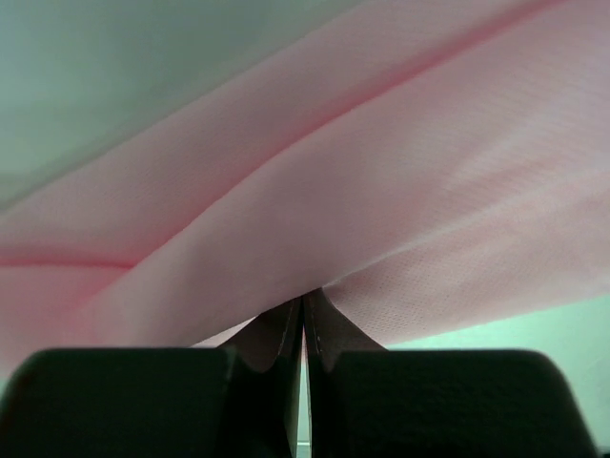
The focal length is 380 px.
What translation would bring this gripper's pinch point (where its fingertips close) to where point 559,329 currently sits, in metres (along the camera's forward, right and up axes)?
(0.033, 0.126, -0.030)

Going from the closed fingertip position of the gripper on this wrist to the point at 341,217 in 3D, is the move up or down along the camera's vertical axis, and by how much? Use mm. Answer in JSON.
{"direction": "up", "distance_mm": 22}

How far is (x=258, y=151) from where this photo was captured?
0.350ft

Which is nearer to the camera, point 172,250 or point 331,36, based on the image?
point 331,36

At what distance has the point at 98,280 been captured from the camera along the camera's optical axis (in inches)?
5.69

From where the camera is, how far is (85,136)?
104 mm

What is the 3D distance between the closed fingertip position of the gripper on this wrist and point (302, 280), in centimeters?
2.7

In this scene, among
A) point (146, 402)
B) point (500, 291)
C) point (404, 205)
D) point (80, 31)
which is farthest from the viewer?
point (500, 291)

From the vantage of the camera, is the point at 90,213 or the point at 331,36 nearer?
the point at 331,36

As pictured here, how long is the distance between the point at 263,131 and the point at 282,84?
14mm

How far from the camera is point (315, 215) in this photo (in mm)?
112

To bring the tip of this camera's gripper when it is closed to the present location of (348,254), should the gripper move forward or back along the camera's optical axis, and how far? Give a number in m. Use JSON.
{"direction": "back", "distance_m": 0.032}

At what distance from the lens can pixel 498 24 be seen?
86 millimetres

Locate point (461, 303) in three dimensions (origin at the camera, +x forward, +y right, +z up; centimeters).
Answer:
(13.5, 5.6, -2.5)

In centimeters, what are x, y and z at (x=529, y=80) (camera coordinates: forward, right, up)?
(9.2, 5.5, 3.8)

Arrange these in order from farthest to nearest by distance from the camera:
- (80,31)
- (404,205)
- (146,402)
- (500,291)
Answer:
(500,291)
(404,205)
(80,31)
(146,402)

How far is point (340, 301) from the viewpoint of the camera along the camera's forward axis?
0.442 feet

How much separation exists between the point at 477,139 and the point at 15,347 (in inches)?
7.65

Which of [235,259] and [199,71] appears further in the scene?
[235,259]

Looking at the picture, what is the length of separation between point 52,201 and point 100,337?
6.1 centimetres

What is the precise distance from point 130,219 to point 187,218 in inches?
0.70

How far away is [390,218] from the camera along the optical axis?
11.1 centimetres

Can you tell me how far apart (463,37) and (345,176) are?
4.4 centimetres

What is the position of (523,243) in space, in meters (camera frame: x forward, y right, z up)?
(0.123, 0.072, -0.003)

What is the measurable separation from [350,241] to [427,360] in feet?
0.274

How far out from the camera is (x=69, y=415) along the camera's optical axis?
0.030 m

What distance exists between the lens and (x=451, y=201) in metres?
0.107
